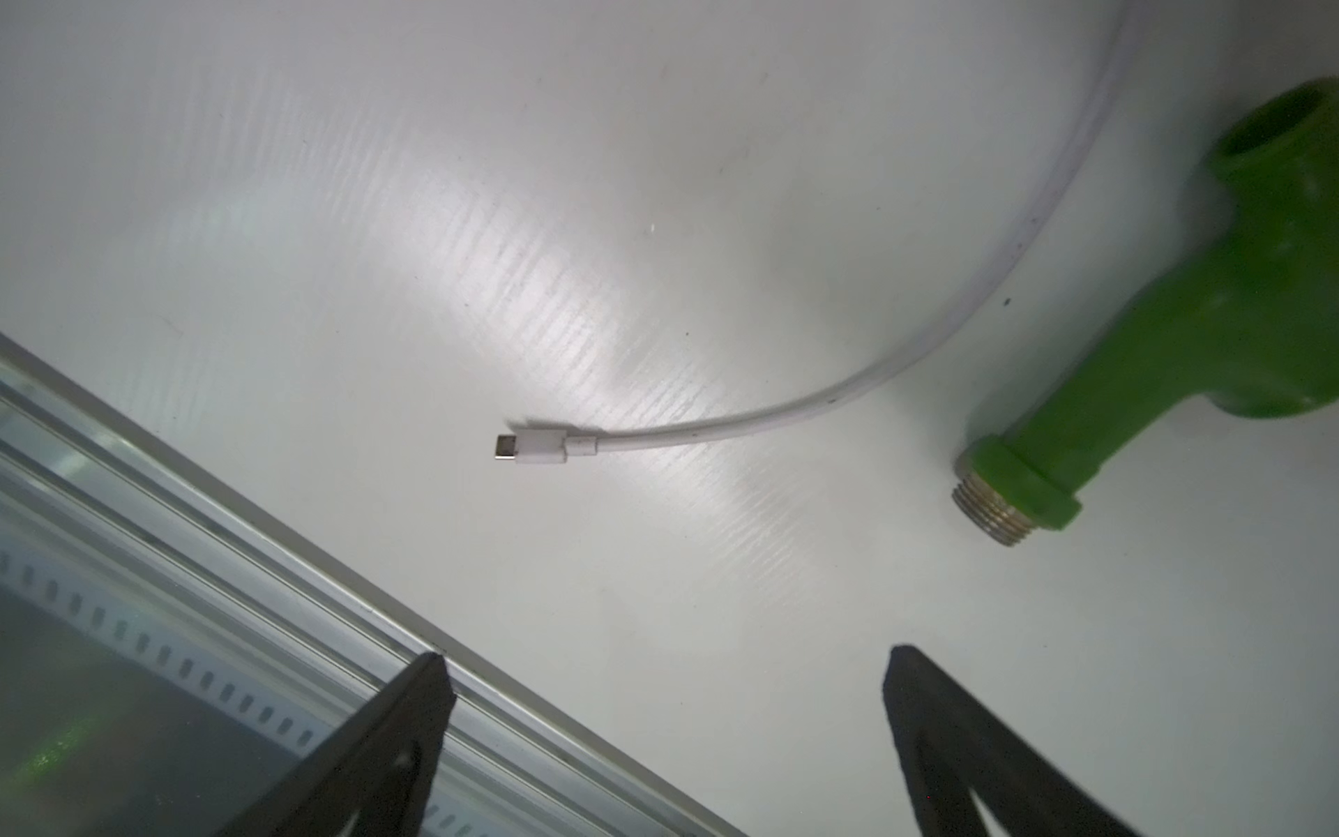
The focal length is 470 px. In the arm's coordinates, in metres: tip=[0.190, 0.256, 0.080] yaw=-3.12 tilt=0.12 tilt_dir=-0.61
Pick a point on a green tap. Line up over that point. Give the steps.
Green tap: at (1215, 312)
Going straight down, the gripper lands at: (685, 489)
Gap right in the picture ≈ 0.116 m
Gap up in the picture ≈ 0.063 m
Picture right, in the arm's axes = (cos(yaw), sin(yaw)) = (cos(-3.12), sin(-3.12)) = (-1.000, -0.022)
Picture up, in the arm's axes = (-sin(yaw), cos(yaw)) = (0.022, -1.000)
Move = gap right × picture right + gap up × picture up = 0.116 × (-1.000, -0.022) + 0.063 × (0.022, -1.000) = (-0.115, -0.066) m
New position = tip + move = (0.190, 0.256) + (-0.115, -0.066) = (0.075, 0.190) m
Distance to move = √((-0.115)² + (-0.066)²) = 0.133 m
Lined up before moving (within 0.02 m)? 0.133 ≥ 0.02, so no
